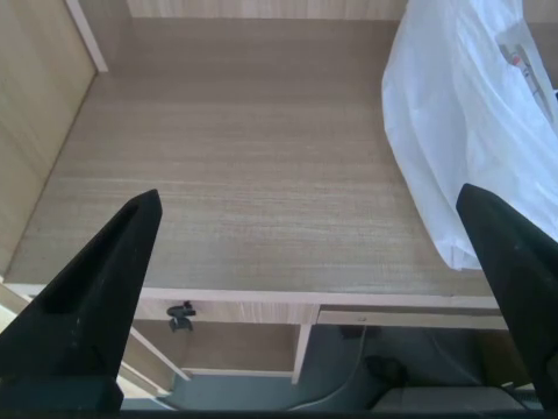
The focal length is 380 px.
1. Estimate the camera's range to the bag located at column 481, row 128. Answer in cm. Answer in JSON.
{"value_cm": 31}
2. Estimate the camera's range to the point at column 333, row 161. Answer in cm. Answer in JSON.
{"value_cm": 44}
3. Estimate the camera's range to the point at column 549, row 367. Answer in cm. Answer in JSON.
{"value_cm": 8}
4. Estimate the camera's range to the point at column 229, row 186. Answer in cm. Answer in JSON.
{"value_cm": 42}
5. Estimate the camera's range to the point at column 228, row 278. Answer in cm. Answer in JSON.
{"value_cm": 35}
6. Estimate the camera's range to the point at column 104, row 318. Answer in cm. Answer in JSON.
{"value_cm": 8}
